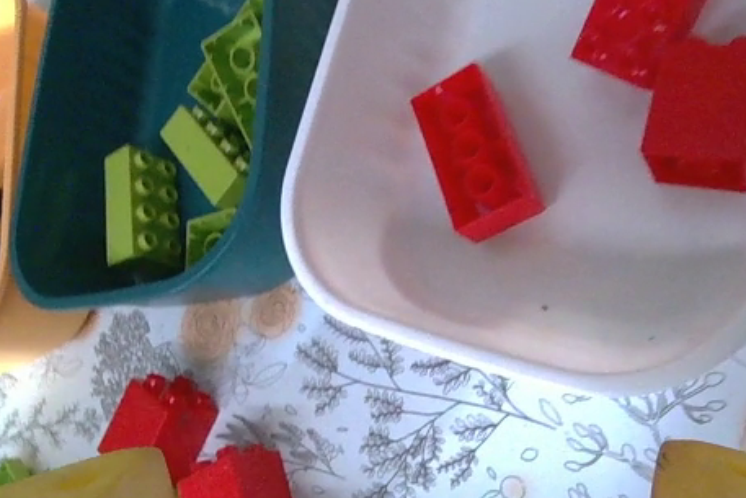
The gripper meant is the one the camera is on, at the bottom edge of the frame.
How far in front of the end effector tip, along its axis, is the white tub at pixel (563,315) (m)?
0.130m.

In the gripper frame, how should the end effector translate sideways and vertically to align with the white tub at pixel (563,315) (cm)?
5.8cm to the right; 5.5cm down.

